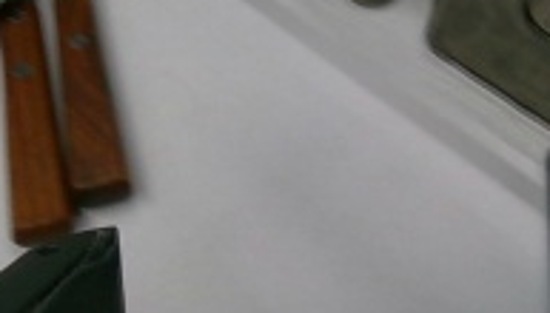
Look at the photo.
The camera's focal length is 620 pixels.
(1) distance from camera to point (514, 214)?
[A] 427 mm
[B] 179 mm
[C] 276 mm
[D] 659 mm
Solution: B
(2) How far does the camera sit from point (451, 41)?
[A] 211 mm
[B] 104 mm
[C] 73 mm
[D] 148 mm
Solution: A
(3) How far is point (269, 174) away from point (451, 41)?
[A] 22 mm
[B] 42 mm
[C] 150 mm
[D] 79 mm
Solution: D
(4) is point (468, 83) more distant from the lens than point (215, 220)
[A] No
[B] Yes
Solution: B
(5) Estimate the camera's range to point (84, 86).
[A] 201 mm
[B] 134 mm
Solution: A
